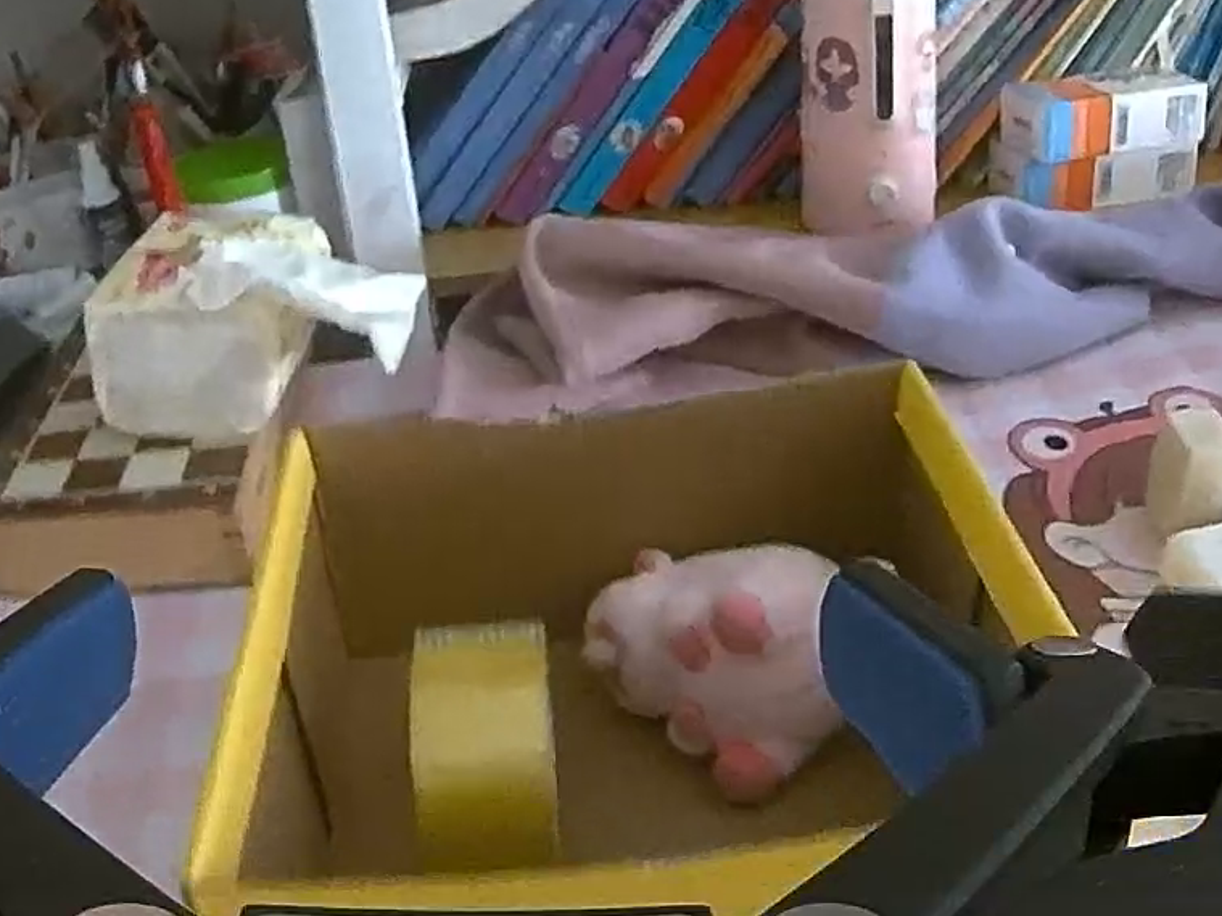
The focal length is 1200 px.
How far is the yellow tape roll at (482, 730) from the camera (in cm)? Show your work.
Physical size ≈ 4.5 cm
Opposite edges: (407, 753), (555, 742)
Apparent size = sqrt((555 - 407)^2 + (753 - 742)^2) = 148 px
Distance = focal length * physical size / apparent size = 1200 * 4.5 / 148 = 36.5 cm
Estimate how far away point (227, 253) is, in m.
0.56
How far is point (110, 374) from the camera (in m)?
0.56
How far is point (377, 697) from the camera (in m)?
0.46
